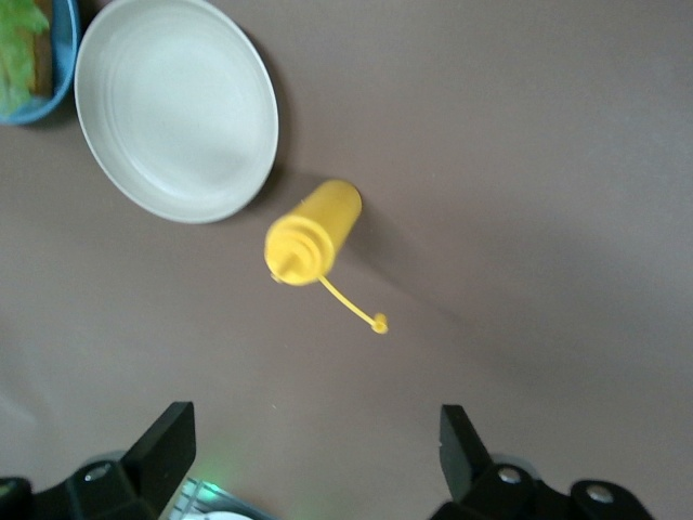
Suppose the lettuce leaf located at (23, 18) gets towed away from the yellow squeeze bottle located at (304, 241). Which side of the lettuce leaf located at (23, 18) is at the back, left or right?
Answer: right
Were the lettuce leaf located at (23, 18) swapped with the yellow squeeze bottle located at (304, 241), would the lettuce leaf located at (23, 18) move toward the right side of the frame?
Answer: yes
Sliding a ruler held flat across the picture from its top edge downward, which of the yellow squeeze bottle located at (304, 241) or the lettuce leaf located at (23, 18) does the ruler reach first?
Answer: the lettuce leaf
